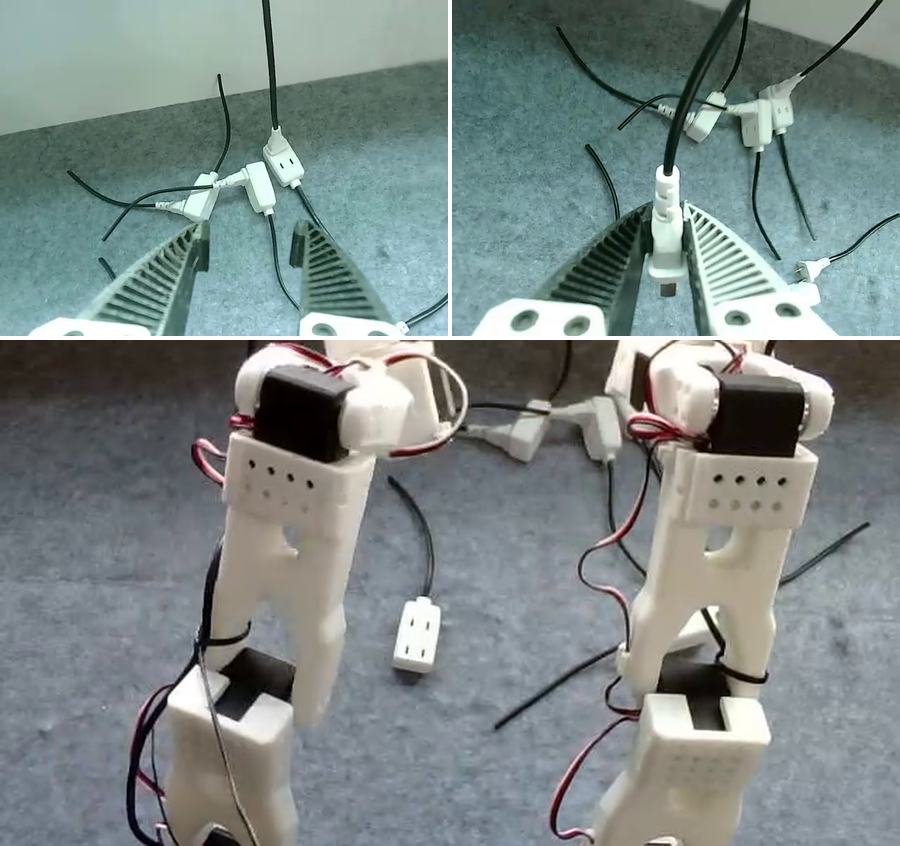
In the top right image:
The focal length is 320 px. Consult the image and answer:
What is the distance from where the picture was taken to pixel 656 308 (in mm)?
301

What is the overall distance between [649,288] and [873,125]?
369 millimetres

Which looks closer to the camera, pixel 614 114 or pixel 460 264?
pixel 460 264

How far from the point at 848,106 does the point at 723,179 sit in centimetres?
21.6

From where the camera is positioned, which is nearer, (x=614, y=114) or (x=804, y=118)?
(x=614, y=114)

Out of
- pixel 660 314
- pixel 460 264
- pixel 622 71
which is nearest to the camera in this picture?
pixel 460 264

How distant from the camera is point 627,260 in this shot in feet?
0.325

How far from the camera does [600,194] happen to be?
304 millimetres

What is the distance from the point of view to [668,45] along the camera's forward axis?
1.172ft

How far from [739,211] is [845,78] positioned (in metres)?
0.253

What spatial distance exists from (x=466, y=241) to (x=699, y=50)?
30.4 cm

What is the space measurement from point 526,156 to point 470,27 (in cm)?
13.3

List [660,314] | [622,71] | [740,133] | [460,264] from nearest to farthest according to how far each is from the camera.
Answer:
[460,264], [660,314], [622,71], [740,133]

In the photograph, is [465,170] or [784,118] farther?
[784,118]

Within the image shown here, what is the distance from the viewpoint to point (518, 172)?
0.936ft

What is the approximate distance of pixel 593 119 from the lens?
0.316 m

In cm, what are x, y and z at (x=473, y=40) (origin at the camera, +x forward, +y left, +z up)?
(29.3, 18.8, 11.9)

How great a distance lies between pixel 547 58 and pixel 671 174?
0.259 metres

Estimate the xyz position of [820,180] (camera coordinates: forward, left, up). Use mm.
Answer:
(389, -178, -14)

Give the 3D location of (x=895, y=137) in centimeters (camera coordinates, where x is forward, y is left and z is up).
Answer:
(44.4, -30.8, 4.4)

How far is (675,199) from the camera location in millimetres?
117

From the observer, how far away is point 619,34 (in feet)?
1.116

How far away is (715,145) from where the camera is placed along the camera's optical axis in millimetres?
353
